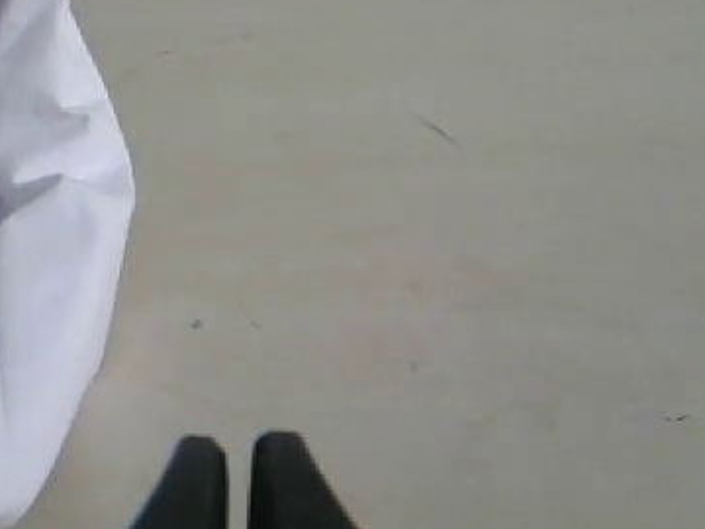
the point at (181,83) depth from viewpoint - 53.6 centimeters
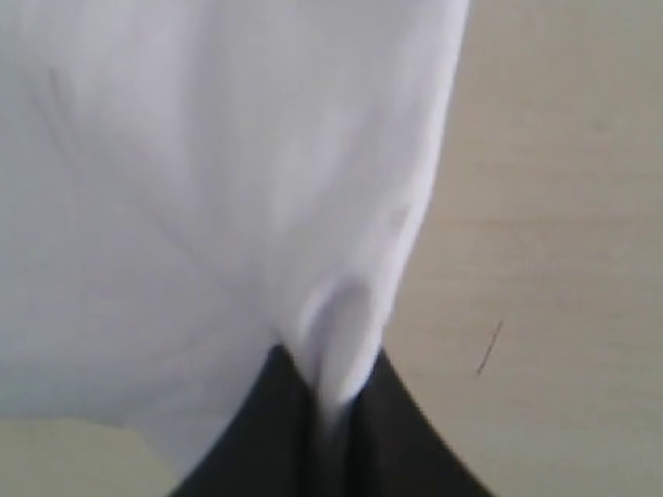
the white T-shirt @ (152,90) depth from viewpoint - 17.2 centimeters
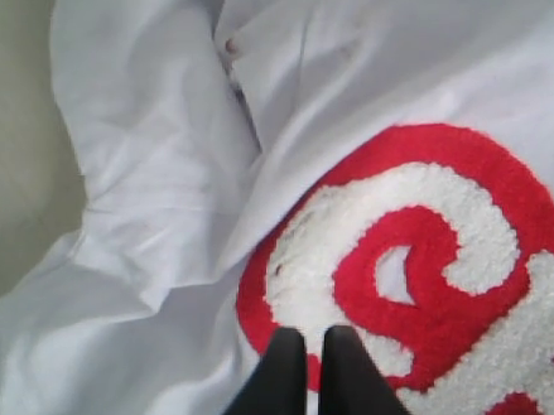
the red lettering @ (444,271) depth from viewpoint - 16.7 centimeters
